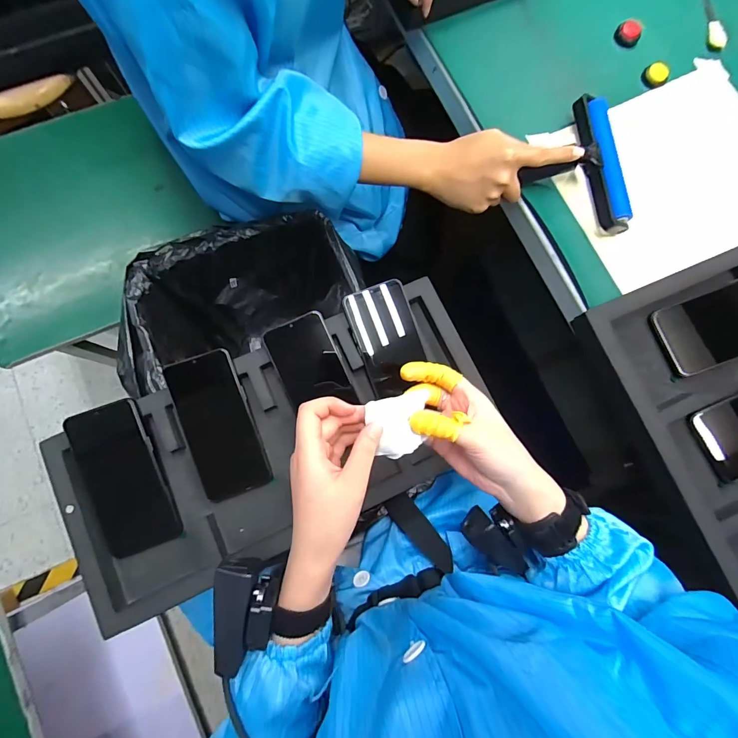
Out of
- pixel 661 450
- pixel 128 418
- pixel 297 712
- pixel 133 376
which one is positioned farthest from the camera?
pixel 133 376

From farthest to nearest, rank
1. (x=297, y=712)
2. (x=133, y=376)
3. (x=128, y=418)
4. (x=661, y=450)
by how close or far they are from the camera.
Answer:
(x=133, y=376)
(x=128, y=418)
(x=661, y=450)
(x=297, y=712)

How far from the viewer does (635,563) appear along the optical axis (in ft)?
0.981

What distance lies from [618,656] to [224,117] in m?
0.506

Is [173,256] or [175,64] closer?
[175,64]

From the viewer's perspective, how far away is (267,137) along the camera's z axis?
36.7cm

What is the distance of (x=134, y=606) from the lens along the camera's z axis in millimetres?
397

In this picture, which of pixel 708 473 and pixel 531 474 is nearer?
pixel 531 474

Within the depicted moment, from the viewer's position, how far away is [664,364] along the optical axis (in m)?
0.396

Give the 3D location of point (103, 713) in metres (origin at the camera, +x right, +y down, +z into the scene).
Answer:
(-0.608, 0.788, 0.845)

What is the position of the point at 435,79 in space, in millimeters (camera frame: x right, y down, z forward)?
(91, -397, 505)

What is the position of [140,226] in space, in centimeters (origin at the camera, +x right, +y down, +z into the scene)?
(-38.9, -24.1, 62.6)

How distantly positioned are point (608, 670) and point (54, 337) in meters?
0.776

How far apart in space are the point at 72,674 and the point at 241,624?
987 mm

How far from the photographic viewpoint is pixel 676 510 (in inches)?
14.57

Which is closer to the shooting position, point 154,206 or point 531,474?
point 531,474

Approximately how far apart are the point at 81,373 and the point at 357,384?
1.024 metres

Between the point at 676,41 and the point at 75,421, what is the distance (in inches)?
35.59

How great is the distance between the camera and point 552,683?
20.0 cm

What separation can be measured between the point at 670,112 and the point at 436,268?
1.678 ft

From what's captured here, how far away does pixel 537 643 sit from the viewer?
0.226 m

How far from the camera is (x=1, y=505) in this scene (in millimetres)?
1008

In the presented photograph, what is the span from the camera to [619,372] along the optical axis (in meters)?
0.375
